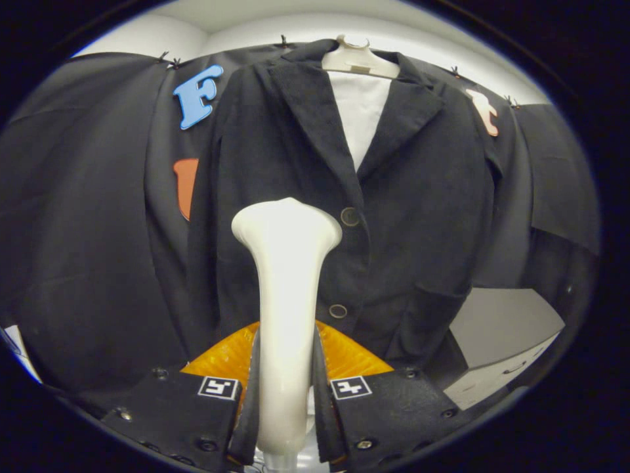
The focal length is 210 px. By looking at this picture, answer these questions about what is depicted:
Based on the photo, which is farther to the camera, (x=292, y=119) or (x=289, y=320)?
(x=292, y=119)

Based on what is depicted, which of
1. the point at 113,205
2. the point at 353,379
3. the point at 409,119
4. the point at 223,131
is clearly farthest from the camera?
the point at 113,205

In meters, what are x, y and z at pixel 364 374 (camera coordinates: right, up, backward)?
(0.025, -0.071, -0.074)

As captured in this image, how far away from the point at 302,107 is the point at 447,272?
0.285m

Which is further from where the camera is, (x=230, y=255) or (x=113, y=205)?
(x=113, y=205)

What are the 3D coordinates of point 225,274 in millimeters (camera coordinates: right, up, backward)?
(-109, -54, -240)

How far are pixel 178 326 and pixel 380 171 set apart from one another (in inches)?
47.80

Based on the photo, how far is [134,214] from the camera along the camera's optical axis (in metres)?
0.599

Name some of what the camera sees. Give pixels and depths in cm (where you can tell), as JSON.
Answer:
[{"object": "dark woollen jacket", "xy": [407, 210], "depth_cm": 22.6}, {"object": "white plastic hanger", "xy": [357, 60]}, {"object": "white plastic garment steamer", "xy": [286, 263], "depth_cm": 12.8}]

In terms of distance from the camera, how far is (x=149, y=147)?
1.915ft

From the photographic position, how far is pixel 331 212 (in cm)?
22.5

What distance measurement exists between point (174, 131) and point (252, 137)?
0.762m

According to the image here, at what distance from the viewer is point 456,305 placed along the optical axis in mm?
235

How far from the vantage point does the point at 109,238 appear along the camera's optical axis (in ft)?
1.651

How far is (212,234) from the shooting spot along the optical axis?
10.11 inches

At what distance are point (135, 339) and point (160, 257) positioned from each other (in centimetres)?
53.8

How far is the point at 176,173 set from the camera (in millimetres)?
664

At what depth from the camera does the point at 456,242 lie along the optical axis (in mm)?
228
